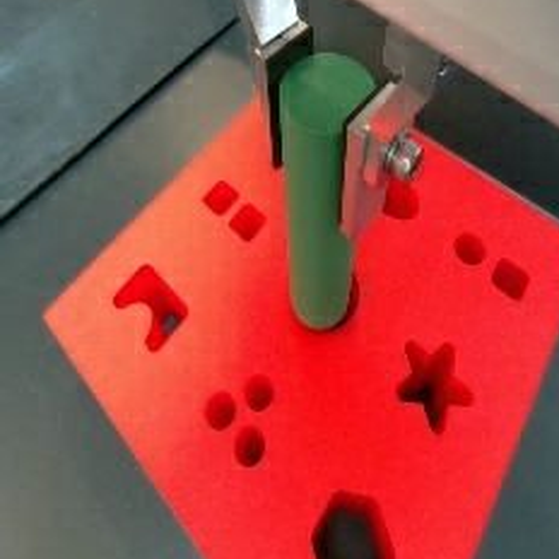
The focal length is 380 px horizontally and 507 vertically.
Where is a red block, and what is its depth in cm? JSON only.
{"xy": [251, 422], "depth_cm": 18.2}
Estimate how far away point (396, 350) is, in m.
0.196
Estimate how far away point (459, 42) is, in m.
0.072
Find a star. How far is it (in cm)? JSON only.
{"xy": [432, 384], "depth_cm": 21.5}
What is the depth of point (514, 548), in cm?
19.8
